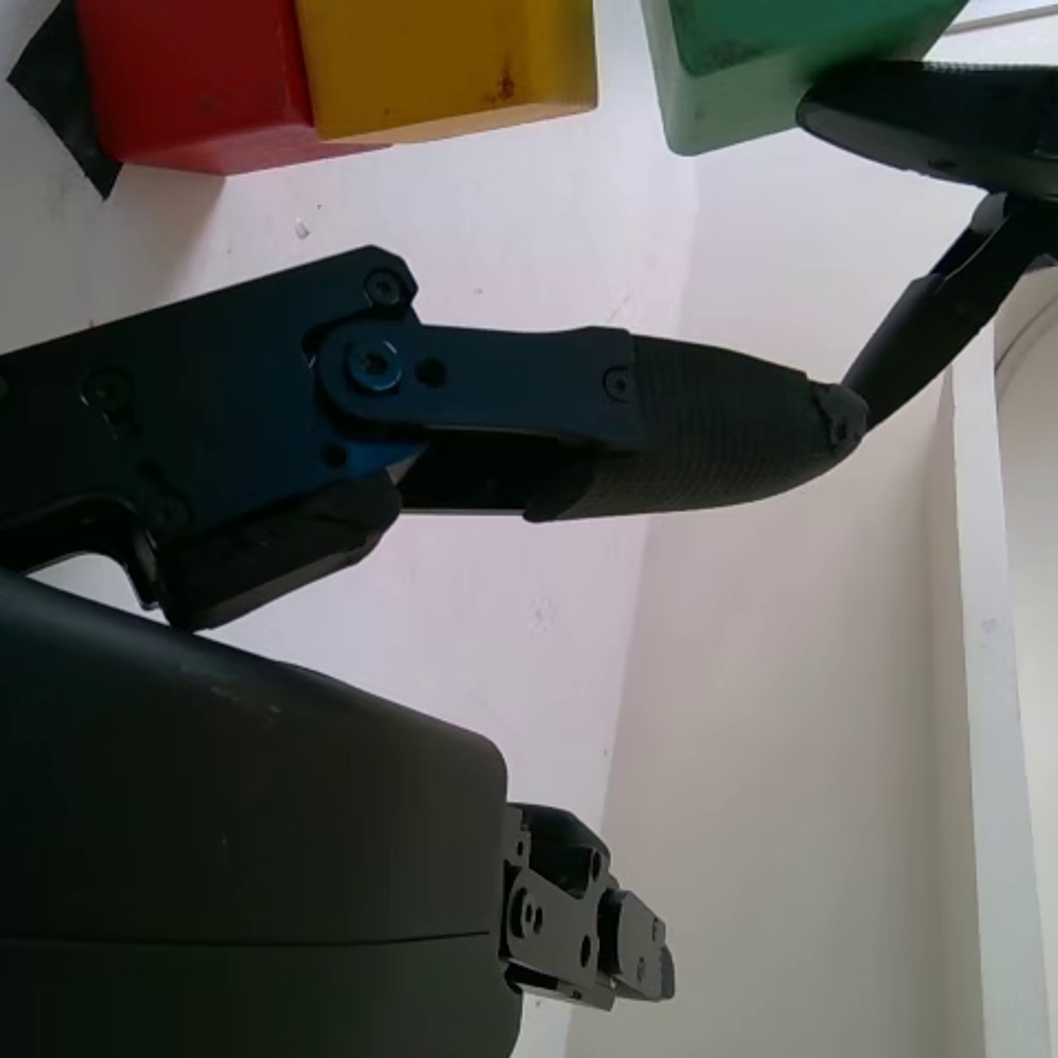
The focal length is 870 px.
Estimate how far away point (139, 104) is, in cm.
17.2
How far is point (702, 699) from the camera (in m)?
0.853
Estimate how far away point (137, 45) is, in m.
0.168
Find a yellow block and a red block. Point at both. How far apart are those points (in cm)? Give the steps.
Yellow block: pixel (404, 71), depth ≈ 15.5 cm
Red block: pixel (199, 82), depth ≈ 16.5 cm
Offset across the image ≈ 4.0 cm
Depth offset = 16.5 - 15.5 = 1.0 cm
Distance = √(offset across the image² + depth offset²) = √(4.0² + 1.0²) = 4.1 cm
